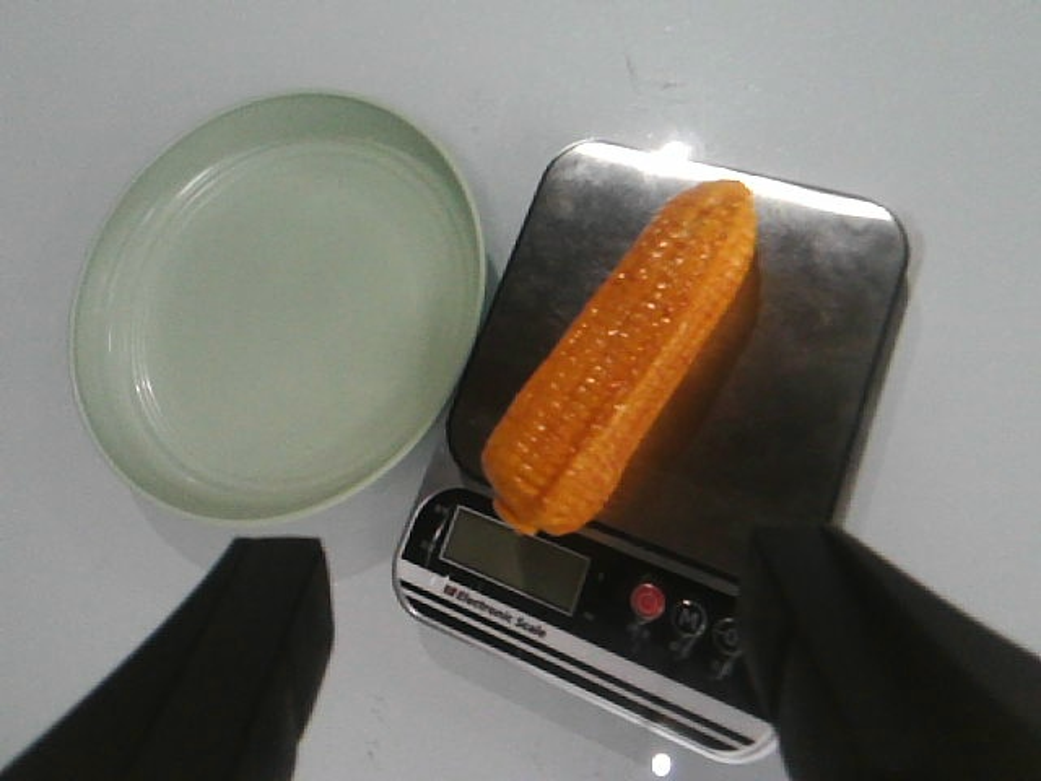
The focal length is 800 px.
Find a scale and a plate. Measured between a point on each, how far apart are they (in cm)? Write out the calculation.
Scale: pixel (615, 609), depth ≈ 28.4 cm
Plate: pixel (277, 309), depth ≈ 36.9 cm
Gap across the image ≈ 18.3 cm
Depth gap = 36.9 - 28.4 = 8.5 cm
Total distance = √(gap across the image² + depth gap²) = √(18.3² + 8.5²) = 20.2 cm
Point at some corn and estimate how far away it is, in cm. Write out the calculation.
Pixel: (561, 446)
Edge pixels: (511, 524), (739, 182)
Size in pixels = √((739 - 511)² + (524 - 182)²) = 411 px
True size ≈ 13.5 cm
Depth = focal length × true size / size in pixels = 800 × 13.5 / 411 = 26.3 cm
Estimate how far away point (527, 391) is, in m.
0.26
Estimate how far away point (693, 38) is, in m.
0.36
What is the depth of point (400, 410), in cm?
33.6
